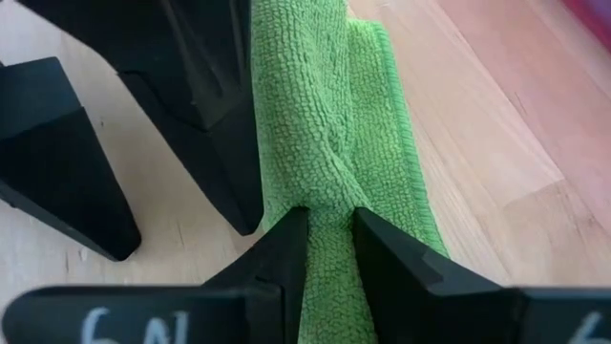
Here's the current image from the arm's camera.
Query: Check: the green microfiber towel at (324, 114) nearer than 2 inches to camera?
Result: nope
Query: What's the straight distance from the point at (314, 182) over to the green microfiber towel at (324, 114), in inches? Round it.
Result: 1 inch
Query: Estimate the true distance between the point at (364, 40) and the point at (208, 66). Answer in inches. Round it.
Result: roughly 4 inches
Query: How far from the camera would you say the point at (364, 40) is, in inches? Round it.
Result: Its depth is about 6 inches.
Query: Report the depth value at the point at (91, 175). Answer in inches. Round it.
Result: I'd estimate 4 inches.
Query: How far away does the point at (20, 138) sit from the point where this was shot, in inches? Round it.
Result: Its depth is about 3 inches.
